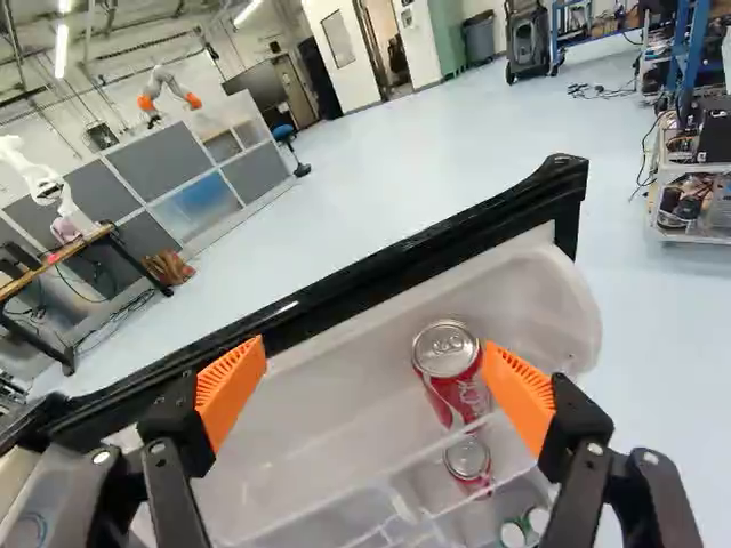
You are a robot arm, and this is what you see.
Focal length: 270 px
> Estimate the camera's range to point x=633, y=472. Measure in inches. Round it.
4 in
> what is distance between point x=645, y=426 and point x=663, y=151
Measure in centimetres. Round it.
96 cm
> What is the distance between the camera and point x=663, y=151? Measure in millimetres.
954 mm
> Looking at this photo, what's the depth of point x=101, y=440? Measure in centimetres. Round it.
22 cm
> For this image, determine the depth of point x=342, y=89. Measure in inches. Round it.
282 in
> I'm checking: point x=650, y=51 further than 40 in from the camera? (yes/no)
yes
